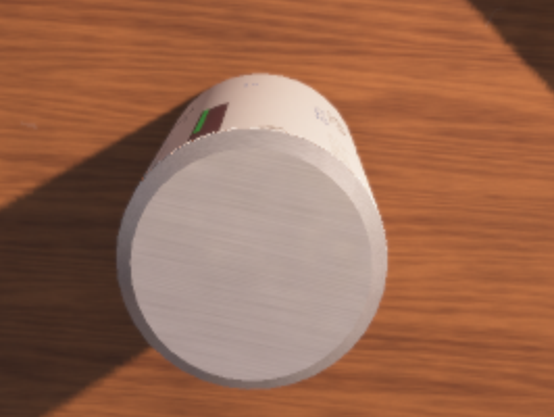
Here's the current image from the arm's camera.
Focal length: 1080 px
1. What is the distance between the camera and the can at [253, 238]?
(A) 6.8 in
(B) 10.1 in
B
2. What is the distance between the camera and the point at [342, 3]?
(A) 29.3 in
(B) 20.5 in
(C) 42.0 in
(D) 14.3 in
D
3. What is the distance between the camera and the point at [280, 261]?
(A) 22.1 in
(B) 10.2 in
B
4. What is the distance between the camera and the point at [421, 322]?
(A) 25.5 in
(B) 15.4 in
B
5. What is the distance between the camera and the point at [184, 44]?
(A) 14.5 in
(B) 60.5 in
(C) 29.6 in
(D) 7.1 in
A
6. What is the distance between the camera and the point at [267, 413]?
(A) 51.1 in
(B) 15.7 in
(C) 92.1 in
(D) 28.3 in
B
7. In this picture, how far from the camera is the point at [138, 167]?
(A) 9.3 in
(B) 14.9 in
B
